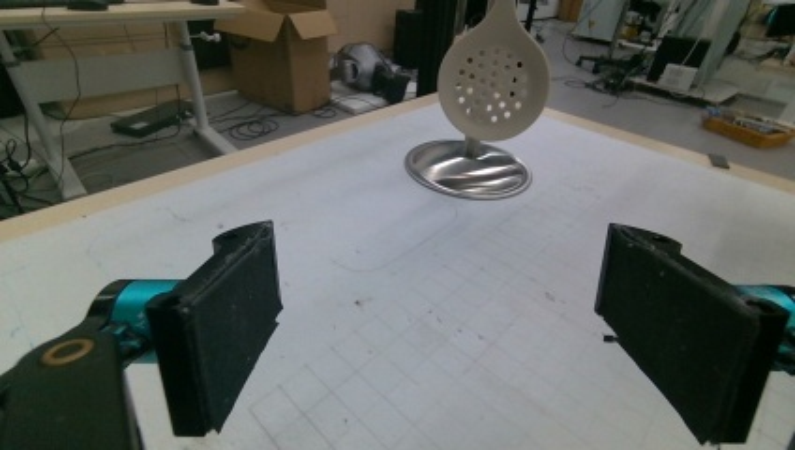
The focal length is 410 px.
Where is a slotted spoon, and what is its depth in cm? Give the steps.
Location: (492, 83)
Edges: (458, 196), (522, 26)
Apparent span = √((522 − 458)² + (196 − 26)²) = 182 px
Actual span ≈ 17.0 cm
Distance = focal length × actual span ÷ apparent span = 410 × 17.0 ÷ 182 = 38.3 cm
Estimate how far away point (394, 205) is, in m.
0.406
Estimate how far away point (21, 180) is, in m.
1.532
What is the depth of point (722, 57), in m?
3.097
